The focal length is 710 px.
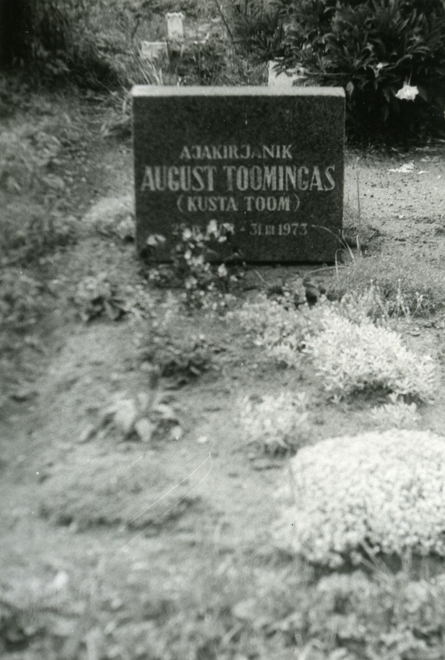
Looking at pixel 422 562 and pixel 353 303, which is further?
pixel 353 303

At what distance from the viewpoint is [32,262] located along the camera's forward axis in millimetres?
3828

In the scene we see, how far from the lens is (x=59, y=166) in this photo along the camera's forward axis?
492cm

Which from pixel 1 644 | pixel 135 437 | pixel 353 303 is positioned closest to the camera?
pixel 1 644

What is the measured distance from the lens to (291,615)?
7.68 ft

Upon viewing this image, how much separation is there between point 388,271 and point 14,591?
327cm

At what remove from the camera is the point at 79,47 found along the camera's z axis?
18.9ft

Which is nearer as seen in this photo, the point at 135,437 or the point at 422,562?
the point at 422,562

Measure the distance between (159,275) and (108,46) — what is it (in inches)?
105

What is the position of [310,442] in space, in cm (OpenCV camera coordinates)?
(40, 51, 323)

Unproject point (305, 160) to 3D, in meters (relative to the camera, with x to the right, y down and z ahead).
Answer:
(0.54, -1.11, 4.64)

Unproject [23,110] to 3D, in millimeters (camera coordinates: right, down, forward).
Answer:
(-1269, -1401, 4523)

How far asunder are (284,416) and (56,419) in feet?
3.35

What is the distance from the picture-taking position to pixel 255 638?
2.27 meters

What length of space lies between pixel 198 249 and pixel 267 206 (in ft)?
1.78

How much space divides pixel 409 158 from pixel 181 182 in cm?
319

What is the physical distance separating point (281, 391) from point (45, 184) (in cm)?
211

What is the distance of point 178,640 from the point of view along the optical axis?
2230 millimetres

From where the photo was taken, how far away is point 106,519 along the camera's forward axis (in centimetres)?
265

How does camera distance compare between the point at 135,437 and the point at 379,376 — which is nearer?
the point at 135,437

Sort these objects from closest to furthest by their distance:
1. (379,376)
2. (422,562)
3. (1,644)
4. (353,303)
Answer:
(1,644) < (422,562) < (379,376) < (353,303)

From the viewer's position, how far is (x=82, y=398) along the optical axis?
10.6 ft

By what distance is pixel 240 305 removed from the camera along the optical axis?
4.37 meters
